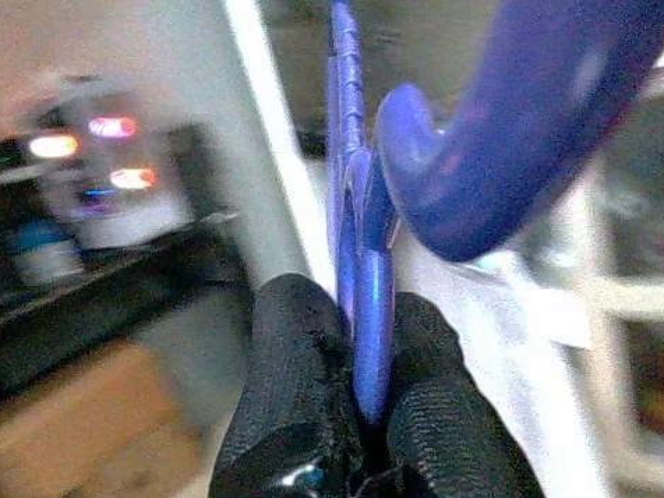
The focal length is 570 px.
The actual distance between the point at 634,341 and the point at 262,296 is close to 1131 mm.
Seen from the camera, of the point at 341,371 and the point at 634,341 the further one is the point at 634,341.
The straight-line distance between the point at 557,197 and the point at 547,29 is 17 mm.
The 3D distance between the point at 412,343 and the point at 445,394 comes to 10 mm.
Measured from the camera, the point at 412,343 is 74 mm away.
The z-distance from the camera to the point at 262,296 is 89 mm.
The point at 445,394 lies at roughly 65 mm from the camera.
